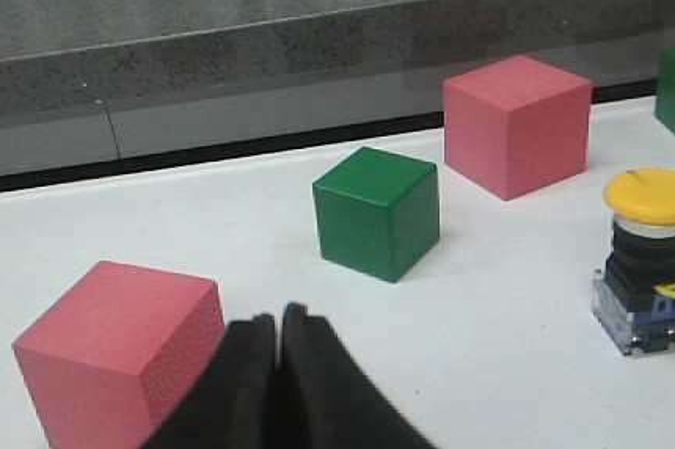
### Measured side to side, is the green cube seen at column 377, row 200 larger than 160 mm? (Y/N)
N.

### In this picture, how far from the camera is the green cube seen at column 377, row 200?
381 mm.

